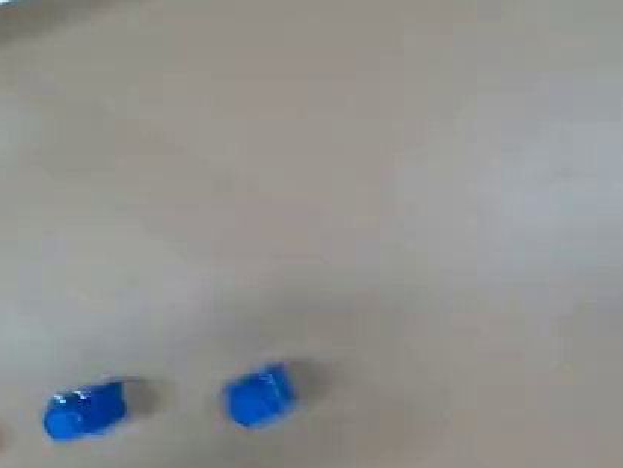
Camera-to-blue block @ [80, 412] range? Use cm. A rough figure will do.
Judging by eye, the blue block @ [80, 412] is 39 cm from the camera.
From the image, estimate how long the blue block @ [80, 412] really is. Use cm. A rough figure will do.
Measured end to end, the blue block @ [80, 412] is approximately 6 cm.
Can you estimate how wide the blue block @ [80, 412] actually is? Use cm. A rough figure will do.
In reality, the blue block @ [80, 412] is 3 cm wide.
